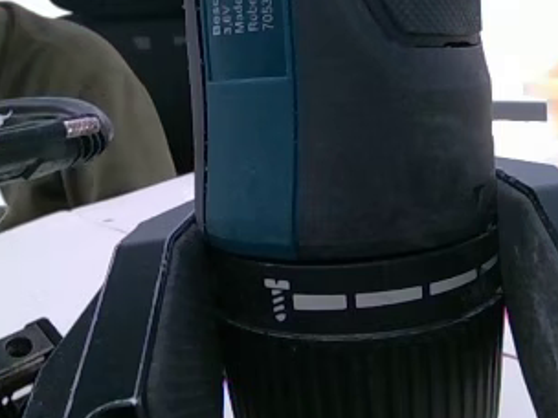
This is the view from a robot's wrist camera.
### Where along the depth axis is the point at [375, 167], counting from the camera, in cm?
7.7 cm.

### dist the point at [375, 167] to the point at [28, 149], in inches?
2.7 in.

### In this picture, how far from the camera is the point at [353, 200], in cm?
7.7 cm.

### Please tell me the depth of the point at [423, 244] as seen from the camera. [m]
0.079 m.

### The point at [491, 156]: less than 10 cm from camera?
Yes.

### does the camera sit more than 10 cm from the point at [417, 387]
No.

